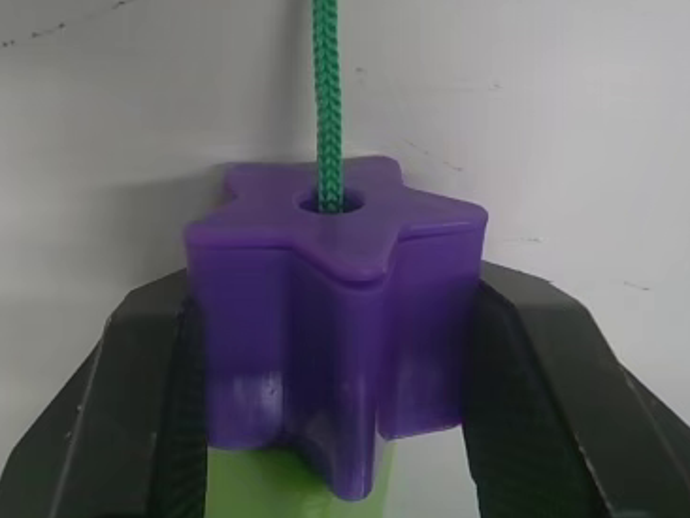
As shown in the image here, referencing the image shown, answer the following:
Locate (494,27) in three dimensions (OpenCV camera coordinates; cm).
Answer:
(1.9, -3.0, 9.5)

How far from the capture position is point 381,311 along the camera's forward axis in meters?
0.076

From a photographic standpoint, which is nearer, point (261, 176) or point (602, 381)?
point (602, 381)

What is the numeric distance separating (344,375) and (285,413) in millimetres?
14

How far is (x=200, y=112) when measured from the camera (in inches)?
3.75

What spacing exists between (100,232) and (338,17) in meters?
0.043

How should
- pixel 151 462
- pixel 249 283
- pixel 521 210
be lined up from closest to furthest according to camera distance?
1. pixel 151 462
2. pixel 249 283
3. pixel 521 210

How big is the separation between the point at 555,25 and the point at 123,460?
7.4cm

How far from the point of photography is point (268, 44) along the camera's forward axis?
92 millimetres

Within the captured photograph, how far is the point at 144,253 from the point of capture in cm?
10.2

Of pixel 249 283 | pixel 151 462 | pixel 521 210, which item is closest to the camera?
pixel 151 462

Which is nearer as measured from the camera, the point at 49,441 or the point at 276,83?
the point at 49,441

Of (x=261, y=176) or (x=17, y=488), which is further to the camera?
(x=261, y=176)

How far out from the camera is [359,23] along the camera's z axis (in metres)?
0.092

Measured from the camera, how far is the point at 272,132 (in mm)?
96

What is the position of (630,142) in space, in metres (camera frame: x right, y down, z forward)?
(0.038, -0.016, 0.104)

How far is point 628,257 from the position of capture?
0.112m

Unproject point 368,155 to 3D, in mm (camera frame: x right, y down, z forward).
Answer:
(3, -14, 99)

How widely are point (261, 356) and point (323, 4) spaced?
0.042m

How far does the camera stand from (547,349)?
2.84 inches

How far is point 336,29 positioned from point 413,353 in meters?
0.040

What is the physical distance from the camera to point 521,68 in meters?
0.098

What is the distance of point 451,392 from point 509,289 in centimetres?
1.5
